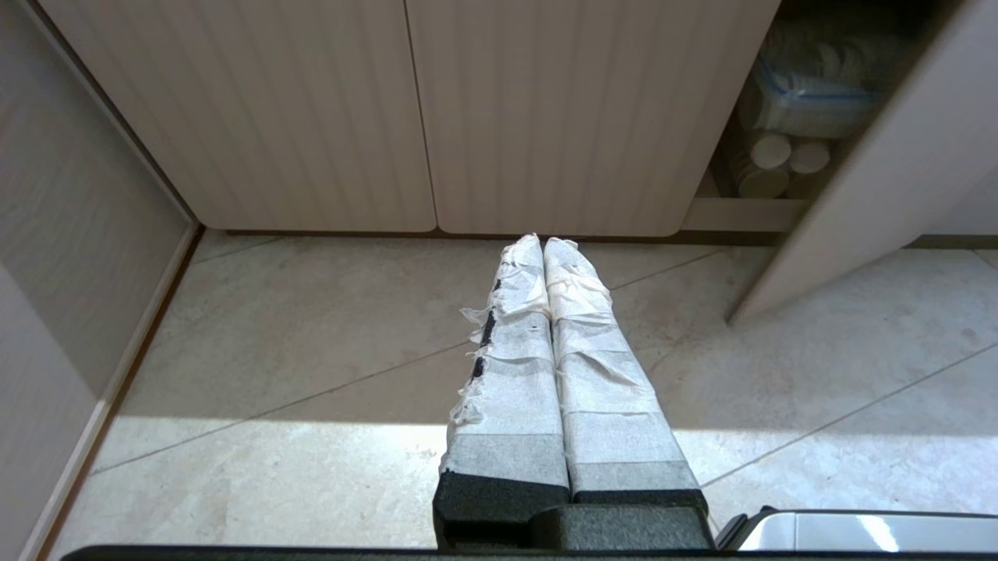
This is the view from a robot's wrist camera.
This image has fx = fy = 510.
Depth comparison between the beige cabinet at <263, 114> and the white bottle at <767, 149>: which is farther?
white bottle
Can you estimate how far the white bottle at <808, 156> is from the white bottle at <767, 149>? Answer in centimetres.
7.3
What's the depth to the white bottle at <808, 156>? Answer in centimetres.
84.0
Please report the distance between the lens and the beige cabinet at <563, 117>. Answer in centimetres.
70.8
